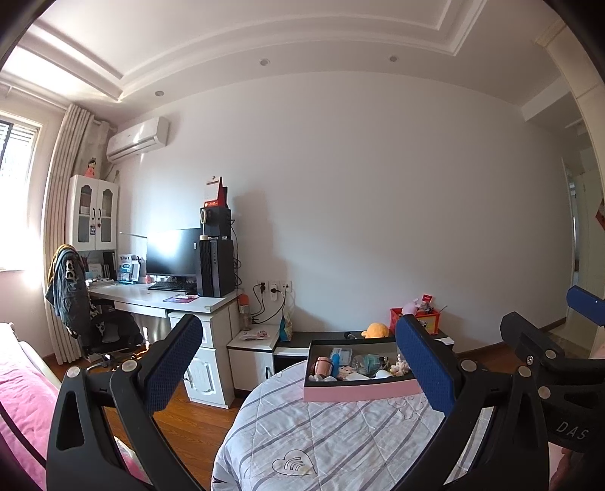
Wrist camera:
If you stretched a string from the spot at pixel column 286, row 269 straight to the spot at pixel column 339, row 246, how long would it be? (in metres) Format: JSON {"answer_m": 0.42}
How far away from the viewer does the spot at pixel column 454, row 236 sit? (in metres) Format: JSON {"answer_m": 1.54}
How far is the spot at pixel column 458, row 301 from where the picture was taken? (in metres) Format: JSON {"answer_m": 1.53}
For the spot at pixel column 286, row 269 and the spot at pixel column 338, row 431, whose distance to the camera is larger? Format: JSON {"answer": "spot at pixel column 286, row 269"}
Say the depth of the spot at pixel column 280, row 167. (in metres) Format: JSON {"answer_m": 1.70}
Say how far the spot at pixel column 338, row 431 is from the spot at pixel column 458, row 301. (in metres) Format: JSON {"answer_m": 1.73}
